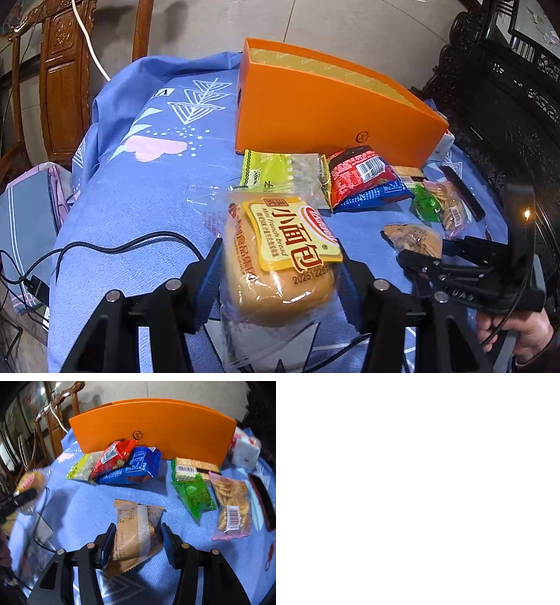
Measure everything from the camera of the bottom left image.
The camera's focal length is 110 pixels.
Input: Camera-wise, the point at (x=161, y=502) or the green packet seen at (x=195, y=495), which is closer? Reply in plain English.
Output: The green packet seen at (x=195, y=495) is in front.
Input: Give the depth of the orange box seen at (x=155, y=429) relative to the camera. Report lengths in inches. Reply in plain English.
Output: Approximately 5.9 inches.
Input: Verify: the brown snack packet seen at (x=134, y=527) has smaller depth from the camera than the yellow-green packet seen at (x=81, y=469). Answer yes or no.
Output: Yes
Input: Find the depth of the point at (x=206, y=433). Report lengths in inches. Reply in plain English.
Output: That's 4.8 inches.
Input: How far is the point at (x=142, y=493) from where the picture was taken? Report lengths in inches. Reply in plain English.
Output: Estimated at 6.3 inches.
Input: How far is the point at (x=139, y=581) from me, looking through this camera? Report lengths in inches. Reply in plain English.
Output: Its depth is about 3.7 inches.
